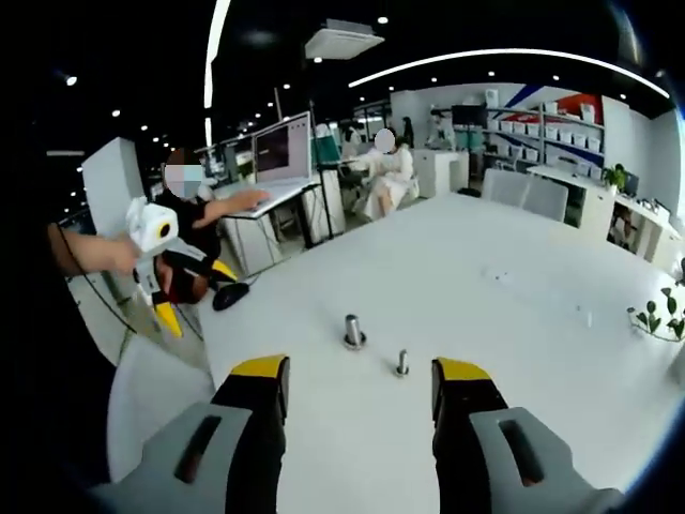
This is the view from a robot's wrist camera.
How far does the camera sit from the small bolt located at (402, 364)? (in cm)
The small bolt located at (402, 364) sits 27.3 centimeters from the camera.
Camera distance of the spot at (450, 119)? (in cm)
The camera sees the spot at (450, 119) at a depth of 333.2 centimeters.
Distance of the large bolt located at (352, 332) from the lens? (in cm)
The large bolt located at (352, 332) sits 32.8 centimeters from the camera.
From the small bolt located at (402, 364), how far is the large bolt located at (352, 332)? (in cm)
The distance separating the small bolt located at (402, 364) and the large bolt located at (352, 332) is roughly 9.1 centimeters.
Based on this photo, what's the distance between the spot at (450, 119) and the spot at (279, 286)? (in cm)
The 3D distance between the spot at (450, 119) and the spot at (279, 286) comes to 438.2 centimeters.
